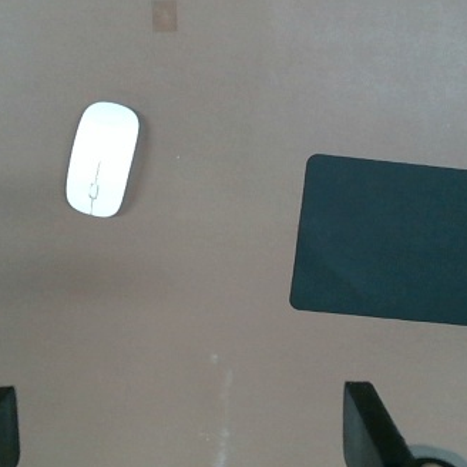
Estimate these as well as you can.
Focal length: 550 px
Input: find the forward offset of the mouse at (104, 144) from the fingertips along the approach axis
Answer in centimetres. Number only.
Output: 37.5
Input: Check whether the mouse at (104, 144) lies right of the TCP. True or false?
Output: False.
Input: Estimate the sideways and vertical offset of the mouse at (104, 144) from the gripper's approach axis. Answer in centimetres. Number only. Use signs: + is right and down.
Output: -10.0, -6.9
